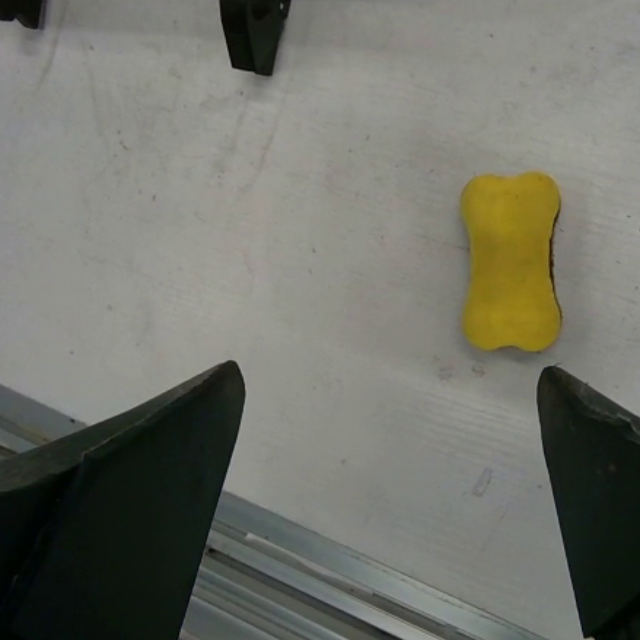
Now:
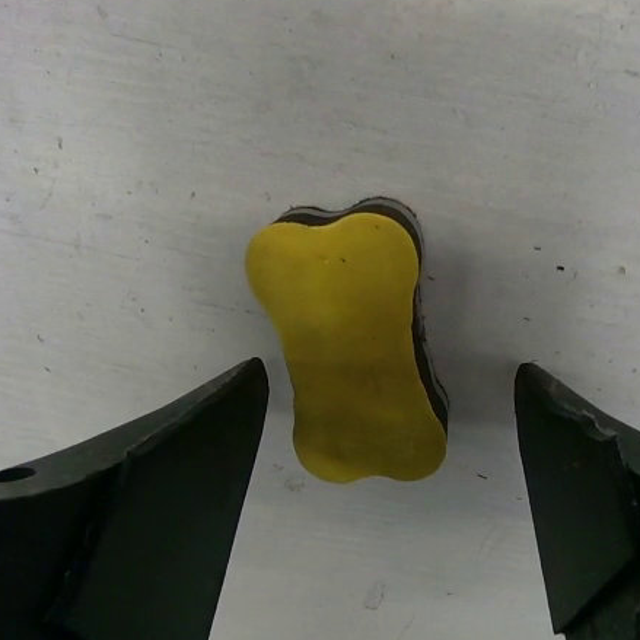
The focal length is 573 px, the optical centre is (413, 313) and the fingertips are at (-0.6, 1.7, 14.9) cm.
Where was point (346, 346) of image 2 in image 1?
[508, 248]
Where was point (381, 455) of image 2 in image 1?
[516, 328]
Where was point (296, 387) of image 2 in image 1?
[472, 272]
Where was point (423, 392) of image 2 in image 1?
[550, 285]
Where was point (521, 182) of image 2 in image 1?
[621, 176]
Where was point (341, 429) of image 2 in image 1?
[494, 305]
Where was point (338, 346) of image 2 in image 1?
[504, 248]
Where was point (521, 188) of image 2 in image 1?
[621, 179]
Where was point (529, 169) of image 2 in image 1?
[627, 169]
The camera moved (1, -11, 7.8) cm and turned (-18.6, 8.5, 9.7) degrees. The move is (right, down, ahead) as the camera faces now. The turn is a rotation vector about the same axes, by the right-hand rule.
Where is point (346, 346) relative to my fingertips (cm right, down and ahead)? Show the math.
Match in image 1: (508, 248)
Lens distortion: small
Corrected for the turn = (508, 248) rotated by (18.6, -8.5, -9.7) degrees = (397, 38)
Disparity in y = 38 − 346 = -308 px
Pixels from centre = 38 − 313 = -275 px
Depth = (focal length × move down − pixels from centre × move ahead) ÷ disparity = (573 × (-11) − (-275) × 7.8) ÷ (-308) = (-6303 − (-2145)) ÷ (-308) = -4158 ÷ (-308) = 13.5 cm
Right of the camera = (x − centre x) × depth ÷ focal length = (346 − 413) × 13.5 ÷ 573 = -1.6 cm
Down from the camera = (y − centre y) × depth ÷ focal length = (346 − 313) × 13.5 ÷ 573 = 0.8 cm
Offset = (right, down, depth) − fingertips = (-1.6, 0.8, 13.5) − (-0.6, 1.7, 14.9) = (-1.0, -0.9, -1.4) cm
Between the fingers? maybe
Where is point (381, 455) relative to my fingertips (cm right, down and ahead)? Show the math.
Match in image 1: (516, 328)
Lens distortion: small
Corrected for the turn = (516, 328) rotated by (18.6, -8.5, -9.7) degrees = (417, 127)
Disparity in y = 127 − 455 = -328 px
Pixels from centre = 127 − 313 = -186 px
Depth = (focal length × move down − pixels from centre × move ahead) ÷ disparity = (573 × (-11) − (-186) × 7.8) ÷ (-328) = (-6303 − (-1450.8)) ÷ (-328) = -4852.2 ÷ (-328) = 14.8 cm
Right of the camera = (x − centre x) × depth ÷ focal length = (381 − 413) × 14.8 ÷ 573 = -0.8 cm
Down from the camera = (y − centre y) × depth ÷ focal length = (455 − 313) × 14.8 ÷ 573 = 3.7 cm
Offset = (right, down, depth) − fingertips = (-0.8, 3.7, 14.8) − (-0.6, 1.7, 14.9) = (-0.2, 2.0, -0.1) cm
Between the fingers? maybe
